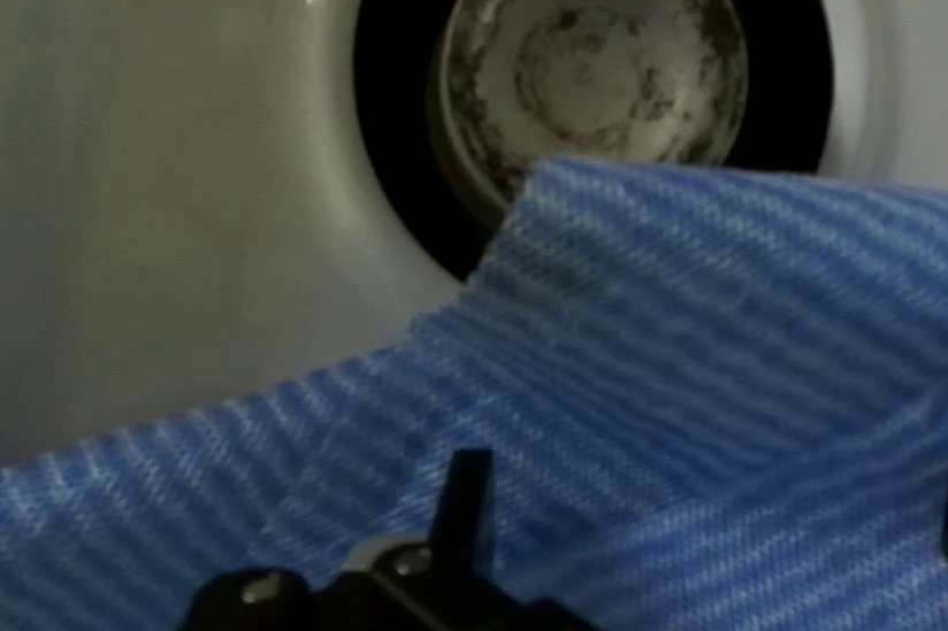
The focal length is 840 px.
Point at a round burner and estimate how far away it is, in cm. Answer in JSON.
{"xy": [570, 61], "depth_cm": 16.4}
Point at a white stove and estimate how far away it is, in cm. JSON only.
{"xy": [120, 245], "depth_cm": 16.7}
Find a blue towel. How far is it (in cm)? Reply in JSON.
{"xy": [728, 348], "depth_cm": 15.2}
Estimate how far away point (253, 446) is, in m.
0.15
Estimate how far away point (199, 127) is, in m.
0.17
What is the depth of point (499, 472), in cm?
16.0
